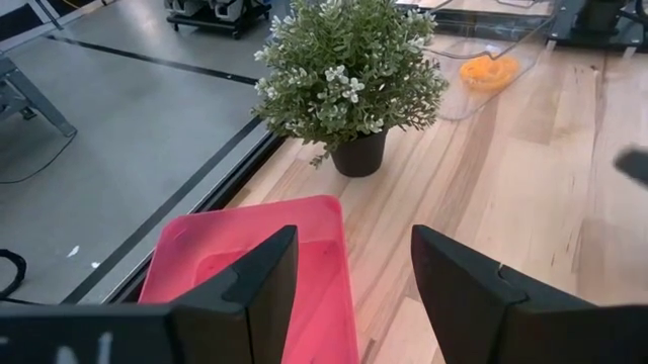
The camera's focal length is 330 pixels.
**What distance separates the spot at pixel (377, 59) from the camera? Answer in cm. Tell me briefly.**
The spot at pixel (377, 59) lies at roughly 30.3 centimeters from the camera.

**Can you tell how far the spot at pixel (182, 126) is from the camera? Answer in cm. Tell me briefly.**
Seen from the camera, the spot at pixel (182, 126) lies at a depth of 212.3 centimeters.

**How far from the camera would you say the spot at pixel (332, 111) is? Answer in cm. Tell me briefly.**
The camera is separated from the spot at pixel (332, 111) by 30.7 centimeters.

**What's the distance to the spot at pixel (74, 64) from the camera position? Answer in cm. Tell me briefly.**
Looking through the camera, the spot at pixel (74, 64) is about 304.7 centimeters away.

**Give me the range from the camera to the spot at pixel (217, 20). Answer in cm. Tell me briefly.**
From where the picture was taken, the spot at pixel (217, 20) is about 286.0 centimeters away.

